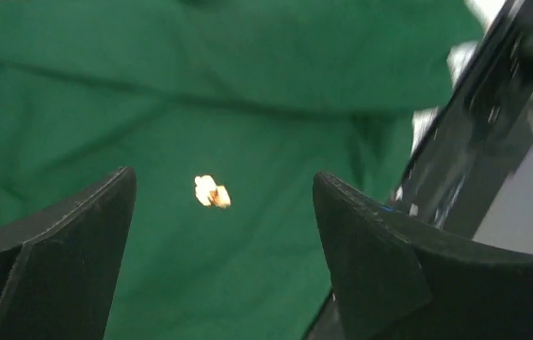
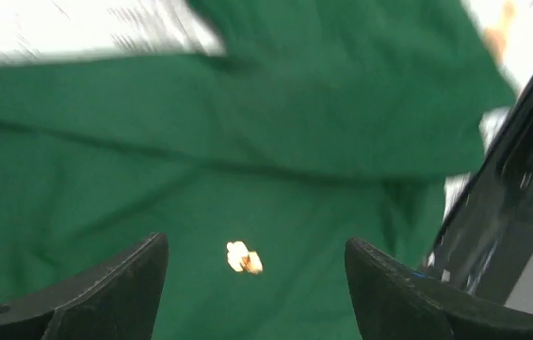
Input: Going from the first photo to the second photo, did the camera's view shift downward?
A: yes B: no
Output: B
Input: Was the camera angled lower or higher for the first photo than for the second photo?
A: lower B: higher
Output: A
